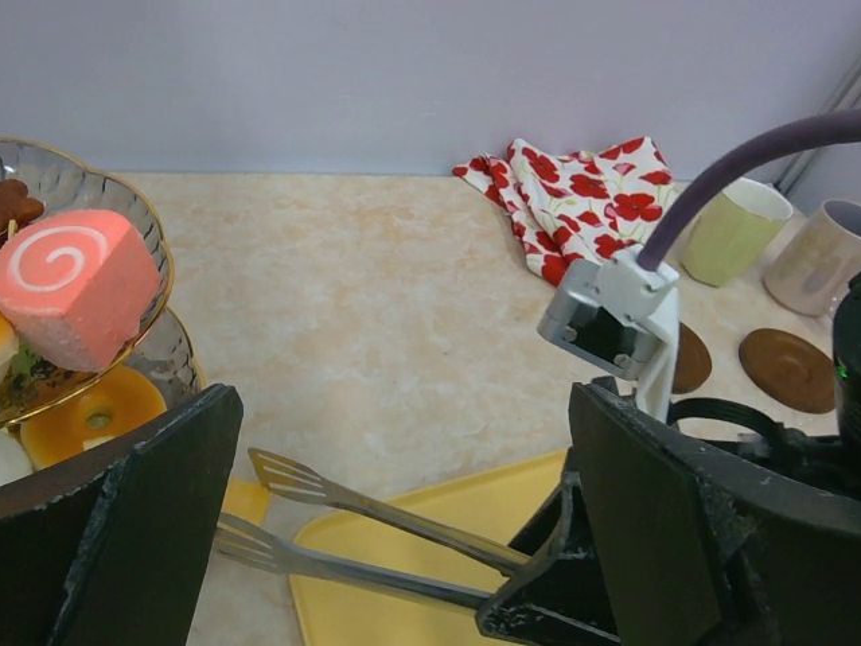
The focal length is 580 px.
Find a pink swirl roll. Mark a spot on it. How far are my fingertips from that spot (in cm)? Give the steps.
Where the fingertips would meet: at (402, 399), depth ≈ 14.9 cm
Pink swirl roll: at (76, 285), depth ≈ 21.0 cm
Ahead = object depth − fingertip depth = 21.0 − 14.9 = 6.1 cm
Right of the fingertips ≈ -11.9 cm
Down from the fingertips ≈ -3.3 cm
Distance = √(ahead² + right² + down²) = √(6.1² + (-11.9)² + (-3.3)²) = 13.8 cm
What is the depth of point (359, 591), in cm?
39.6
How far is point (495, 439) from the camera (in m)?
0.505
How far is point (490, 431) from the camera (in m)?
0.510
